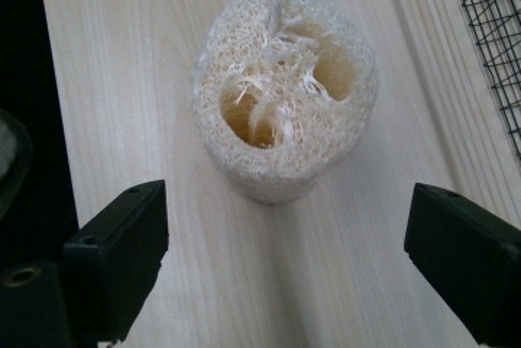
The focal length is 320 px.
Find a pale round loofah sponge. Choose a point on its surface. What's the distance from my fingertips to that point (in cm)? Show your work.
Where the fingertips would meet: pixel (280, 192), depth ≈ 11.2 cm
Pale round loofah sponge: pixel (287, 81), depth ≈ 9.9 cm
Ahead = object depth - fingertip depth = 9.9 - 11.2 = -1.3 cm
Right of the fingertips ≈ 0.1 cm
Down from the fingertips ≈ -3.6 cm
Distance = sqrt(ahead^2 + right^2 + down^2) = sqrt((-1.3)^2 + 0.1^2 + (-3.6)^2) = 3.8 cm
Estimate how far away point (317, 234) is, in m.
0.171
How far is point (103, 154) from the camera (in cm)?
17.9
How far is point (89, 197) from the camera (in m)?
0.175
